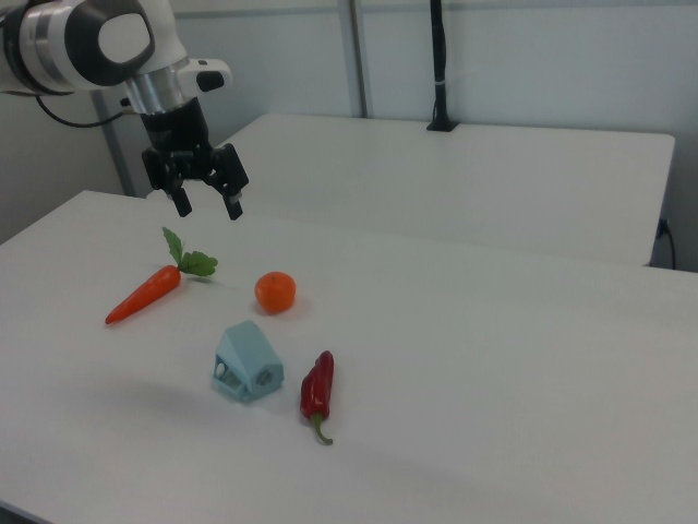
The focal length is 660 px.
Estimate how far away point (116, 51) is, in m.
0.703
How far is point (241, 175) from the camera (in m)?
0.870
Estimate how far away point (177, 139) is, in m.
0.831
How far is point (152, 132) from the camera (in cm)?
83.6
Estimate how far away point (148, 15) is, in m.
0.755
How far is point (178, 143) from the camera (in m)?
0.834
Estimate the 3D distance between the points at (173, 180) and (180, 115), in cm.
10.9
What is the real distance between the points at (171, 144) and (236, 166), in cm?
8.4
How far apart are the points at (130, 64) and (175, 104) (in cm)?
8.9
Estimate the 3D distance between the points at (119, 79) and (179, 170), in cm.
18.2
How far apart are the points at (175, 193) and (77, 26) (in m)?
0.293
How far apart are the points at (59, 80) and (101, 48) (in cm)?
6.5
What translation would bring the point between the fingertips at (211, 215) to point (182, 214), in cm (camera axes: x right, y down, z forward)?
-4.3, -0.2, 1.2
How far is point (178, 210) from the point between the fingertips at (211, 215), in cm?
5.0
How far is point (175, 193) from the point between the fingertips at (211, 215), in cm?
5.9
